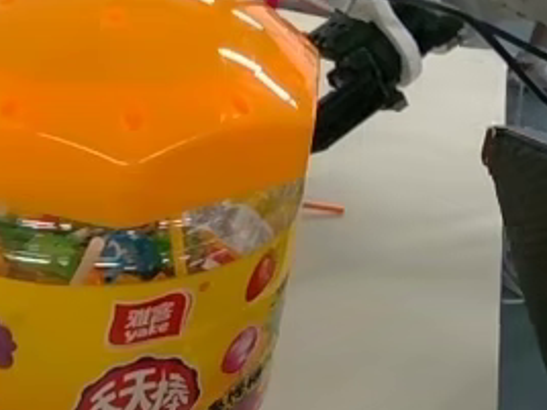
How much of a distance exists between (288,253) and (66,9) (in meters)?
0.088

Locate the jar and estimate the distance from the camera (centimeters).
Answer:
[94,282], 17.6 centimeters

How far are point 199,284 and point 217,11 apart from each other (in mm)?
67

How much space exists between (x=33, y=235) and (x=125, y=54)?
0.144 feet

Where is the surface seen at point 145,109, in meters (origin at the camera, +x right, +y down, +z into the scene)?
(-0.027, -0.020, 0.166)

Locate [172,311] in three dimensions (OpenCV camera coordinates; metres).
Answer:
(-0.024, 0.024, 0.189)

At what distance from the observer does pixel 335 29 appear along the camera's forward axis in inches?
18.42

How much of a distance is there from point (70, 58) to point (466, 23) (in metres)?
0.357

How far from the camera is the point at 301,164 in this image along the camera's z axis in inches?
7.84

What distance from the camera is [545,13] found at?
0.468 m

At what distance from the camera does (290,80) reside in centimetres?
19.4

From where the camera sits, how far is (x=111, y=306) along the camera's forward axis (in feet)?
0.593

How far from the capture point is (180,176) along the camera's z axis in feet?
0.557

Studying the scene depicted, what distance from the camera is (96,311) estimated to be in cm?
18.0

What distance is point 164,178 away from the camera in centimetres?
16.7
